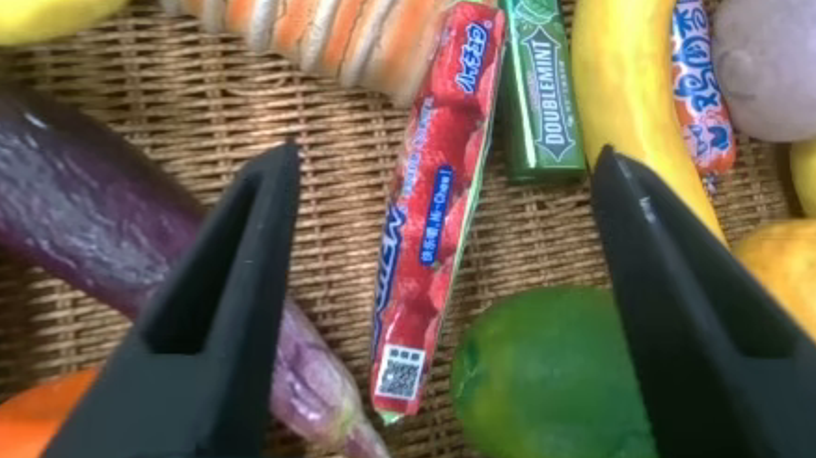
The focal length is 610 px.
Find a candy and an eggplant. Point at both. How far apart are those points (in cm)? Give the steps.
Candy: pixel (438, 166), depth: about 20.0 cm
Eggplant: pixel (38, 175), depth: about 17.1 cm
Gap in the image plane: about 11.5 cm
Depth gap = 20.0 - 17.1 = 2.9 cm
Distance = sqrt(gap in the image plane^2 + depth gap^2) = sqrt(11.5^2 + 2.9^2) = 11.9 cm
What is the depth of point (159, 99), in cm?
22.1
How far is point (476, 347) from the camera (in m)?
0.186
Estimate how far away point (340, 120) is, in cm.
23.5
